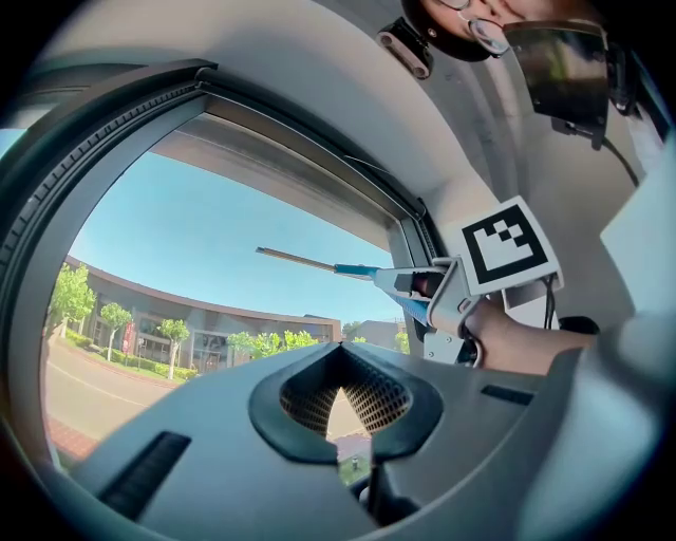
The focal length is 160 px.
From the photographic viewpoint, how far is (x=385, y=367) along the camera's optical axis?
7.1cm

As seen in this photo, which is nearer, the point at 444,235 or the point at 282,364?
the point at 282,364

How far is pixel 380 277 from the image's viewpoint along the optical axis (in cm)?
19.6

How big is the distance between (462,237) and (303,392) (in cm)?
62.7

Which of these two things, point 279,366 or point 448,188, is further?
point 448,188

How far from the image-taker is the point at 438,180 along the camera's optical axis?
507 millimetres

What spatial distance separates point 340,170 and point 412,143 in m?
0.25

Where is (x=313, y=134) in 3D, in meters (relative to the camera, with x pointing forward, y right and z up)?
(0.305, -0.056, 0.309)

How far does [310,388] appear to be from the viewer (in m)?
0.07

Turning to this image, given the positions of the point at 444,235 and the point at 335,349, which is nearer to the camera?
the point at 335,349

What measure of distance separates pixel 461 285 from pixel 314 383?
0.417ft

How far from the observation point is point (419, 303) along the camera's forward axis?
15.3 centimetres

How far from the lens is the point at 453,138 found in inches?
14.01

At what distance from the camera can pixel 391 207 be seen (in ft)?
1.85

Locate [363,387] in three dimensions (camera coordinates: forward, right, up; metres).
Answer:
(0.080, 0.015, -0.070)

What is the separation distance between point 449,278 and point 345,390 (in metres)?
0.12

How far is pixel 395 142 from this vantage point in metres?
0.40

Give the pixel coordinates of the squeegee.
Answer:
(317, 262)
